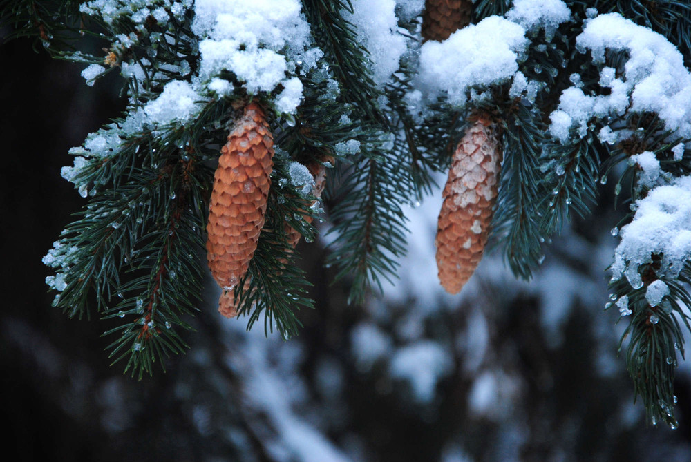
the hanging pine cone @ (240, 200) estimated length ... 0.13 m
